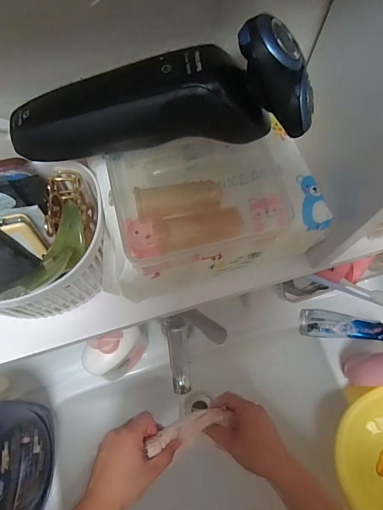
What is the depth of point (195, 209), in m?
0.208
